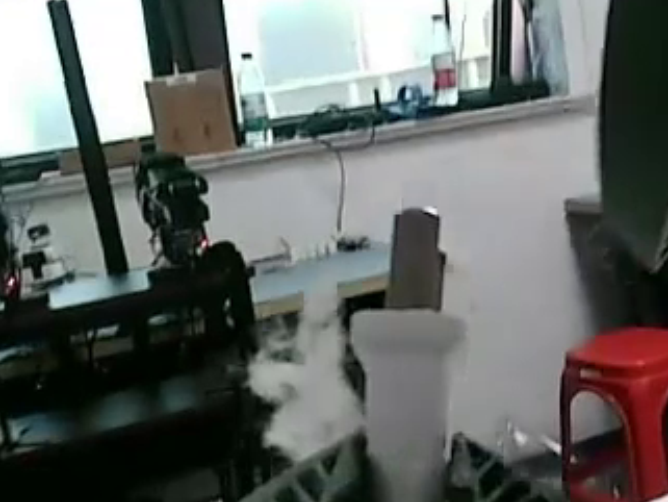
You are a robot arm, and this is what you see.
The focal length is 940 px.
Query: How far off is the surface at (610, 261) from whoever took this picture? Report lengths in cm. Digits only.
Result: 196.5
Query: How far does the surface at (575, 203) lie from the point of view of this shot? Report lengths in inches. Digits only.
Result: 74.2
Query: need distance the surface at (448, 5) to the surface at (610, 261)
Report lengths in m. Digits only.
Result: 0.636
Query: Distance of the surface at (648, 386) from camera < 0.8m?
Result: no
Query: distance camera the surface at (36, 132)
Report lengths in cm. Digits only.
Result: 174.9
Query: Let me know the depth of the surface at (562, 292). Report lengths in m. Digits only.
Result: 1.946
